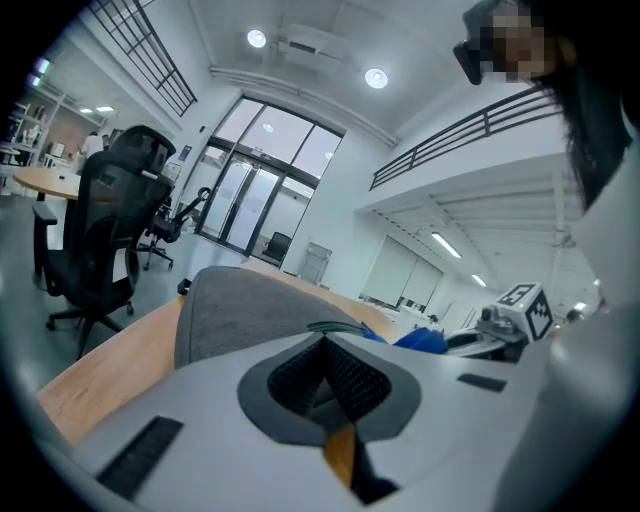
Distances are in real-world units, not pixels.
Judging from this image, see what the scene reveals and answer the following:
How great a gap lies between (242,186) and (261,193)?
57.5 cm

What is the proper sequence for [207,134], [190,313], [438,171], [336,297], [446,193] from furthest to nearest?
[207,134] → [446,193] → [438,171] → [336,297] → [190,313]

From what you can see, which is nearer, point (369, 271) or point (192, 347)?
point (192, 347)

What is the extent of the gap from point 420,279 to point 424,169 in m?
4.179

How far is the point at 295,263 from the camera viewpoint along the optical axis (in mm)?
3785

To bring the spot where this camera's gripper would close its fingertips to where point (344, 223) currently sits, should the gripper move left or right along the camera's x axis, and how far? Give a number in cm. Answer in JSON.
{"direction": "right", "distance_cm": 57.8}

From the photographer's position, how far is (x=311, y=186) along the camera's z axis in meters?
3.916

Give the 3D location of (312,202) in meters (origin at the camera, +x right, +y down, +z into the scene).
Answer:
(-0.253, -1.394, 3.727)

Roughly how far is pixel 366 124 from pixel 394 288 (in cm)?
513.3

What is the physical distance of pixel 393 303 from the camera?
475.9cm

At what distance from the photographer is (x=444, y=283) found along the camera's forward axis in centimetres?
512.6

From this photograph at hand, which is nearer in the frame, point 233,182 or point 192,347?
point 192,347

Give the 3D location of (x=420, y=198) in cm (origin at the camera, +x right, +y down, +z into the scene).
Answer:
(163.0, -97.6, 217.3)

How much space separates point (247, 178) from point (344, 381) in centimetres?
463.4

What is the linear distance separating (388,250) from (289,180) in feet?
11.662

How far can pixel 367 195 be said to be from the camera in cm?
363.3

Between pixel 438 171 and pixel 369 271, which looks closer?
pixel 438 171

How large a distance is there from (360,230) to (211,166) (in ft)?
15.124

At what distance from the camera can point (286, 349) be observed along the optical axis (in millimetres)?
79

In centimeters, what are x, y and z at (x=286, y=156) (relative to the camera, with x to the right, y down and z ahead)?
(-99.9, -280.2, 370.4)

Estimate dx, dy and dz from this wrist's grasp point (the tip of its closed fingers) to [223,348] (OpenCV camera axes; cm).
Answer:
(-8.6, 1.9, -1.4)

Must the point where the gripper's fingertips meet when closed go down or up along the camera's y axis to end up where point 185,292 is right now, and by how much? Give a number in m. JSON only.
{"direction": "down", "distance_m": 0.032}

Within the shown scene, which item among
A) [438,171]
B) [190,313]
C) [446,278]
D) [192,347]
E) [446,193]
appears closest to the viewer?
[192,347]

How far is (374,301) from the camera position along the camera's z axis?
4.569 m

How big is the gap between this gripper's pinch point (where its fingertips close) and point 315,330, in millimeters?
61

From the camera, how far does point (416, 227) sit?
144.47 inches

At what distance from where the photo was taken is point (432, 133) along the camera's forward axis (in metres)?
2.206
